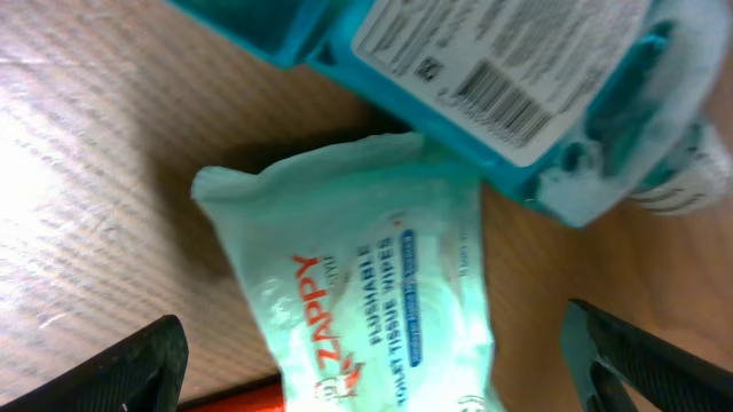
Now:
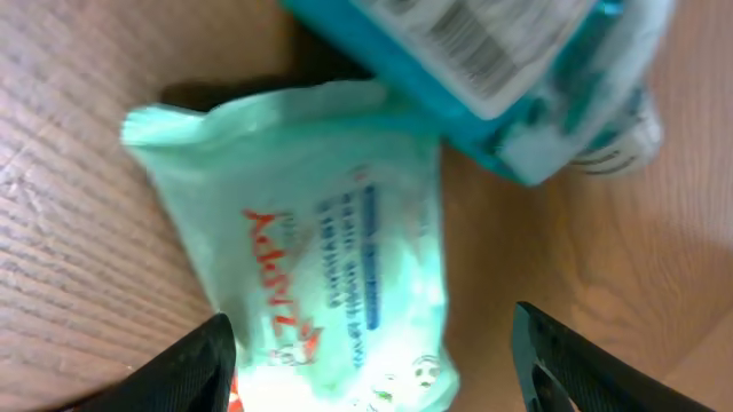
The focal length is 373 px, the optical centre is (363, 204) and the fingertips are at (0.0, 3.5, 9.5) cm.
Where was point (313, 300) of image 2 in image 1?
[354, 337]
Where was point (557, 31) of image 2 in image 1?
[589, 80]
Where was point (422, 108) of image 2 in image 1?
[461, 154]
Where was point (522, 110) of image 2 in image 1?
[557, 156]
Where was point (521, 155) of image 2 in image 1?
[561, 198]
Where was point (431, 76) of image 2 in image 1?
[462, 130]
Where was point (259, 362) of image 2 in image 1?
[303, 394]
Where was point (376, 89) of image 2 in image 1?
[414, 139]
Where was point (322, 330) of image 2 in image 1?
[363, 365]
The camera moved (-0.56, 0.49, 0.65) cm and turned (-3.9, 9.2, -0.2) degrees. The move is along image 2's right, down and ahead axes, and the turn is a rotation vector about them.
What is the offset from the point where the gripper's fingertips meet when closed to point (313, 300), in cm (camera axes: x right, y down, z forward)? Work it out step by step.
Same point in image 1: (354, 337)
Lens distortion: small
With the camera's turn undone = (354, 337) rotated by (3.9, -9.2, 0.2) degrees = (294, 311)
Parallax in x = 294 − 313 = -19 px
Pixels from centre = 294 − 363 = -69 px
Depth = (focal length × move right − pixels from centre × move ahead) ÷ parallax = (373 × (-0.56) − (-69) × 0.65) ÷ (-19) = (-208.88 − (-44.85)) ÷ (-19) = -164.03 ÷ (-19) = 8.6 cm
Right of the camera = (x − centre x) × depth ÷ focal length = (313 − 363) × 8.6 ÷ 373 = -1.2 cm
Down from the camera = (y − centre y) × depth ÷ focal length = (300 − 204) × 8.6 ÷ 373 = 2.2 cm
From the fingertips = (right, down, depth) − fingertips = (-1.2, 2.2, 8.6) − (0.0, 3.5, 9.5) = (-1.2, -1.3, -0.9) cm
Between the fingers? maybe
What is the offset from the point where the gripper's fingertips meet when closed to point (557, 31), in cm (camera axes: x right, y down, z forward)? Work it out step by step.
Same point in image 1: (589, 80)
Lens distortion: small
With the camera's turn undone = (589, 80) rotated by (3.9, -9.2, 0.2) degrees = (518, 63)
Parallax in x = 518 − 557 = -39 px
Pixels from centre = 518 − 363 = 155 px
Depth = (focal length × move right − pixels from centre × move ahead) ÷ parallax = (373 × (-0.56) − 155 × 0.65) ÷ (-39) = (-208.88 − 100.75) ÷ (-39) = -309.63 ÷ (-39) = 7.9 cm
Right of the camera = (x − centre x) × depth ÷ focal length = (557 − 363) × 7.9 ÷ 373 = 4.1 cm
Down from the camera = (y − centre y) × depth ÷ focal length = (31 − 204) × 7.9 ÷ 373 = -3.7 cm
From the fingertips = (right, down, depth) − fingertips = (4.1, -3.7, 7.9) − (0.0, 3.5, 9.5) = (4.1, -7.2, -1.6) cm
Between the fingers? no
